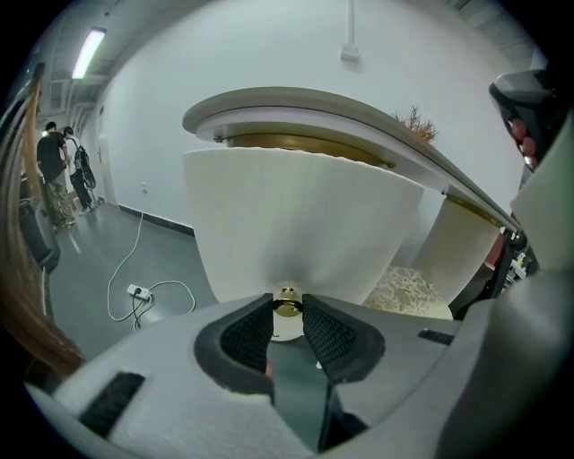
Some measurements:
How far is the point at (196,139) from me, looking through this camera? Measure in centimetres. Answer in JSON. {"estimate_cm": 71}
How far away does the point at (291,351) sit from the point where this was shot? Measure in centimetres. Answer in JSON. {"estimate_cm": 47}
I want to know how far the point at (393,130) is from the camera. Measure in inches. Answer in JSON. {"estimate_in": 4}
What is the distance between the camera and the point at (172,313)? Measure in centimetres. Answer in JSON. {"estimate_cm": 52}
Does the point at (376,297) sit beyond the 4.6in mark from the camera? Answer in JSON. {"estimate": true}
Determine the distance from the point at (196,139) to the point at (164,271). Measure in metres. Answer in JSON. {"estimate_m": 0.94}
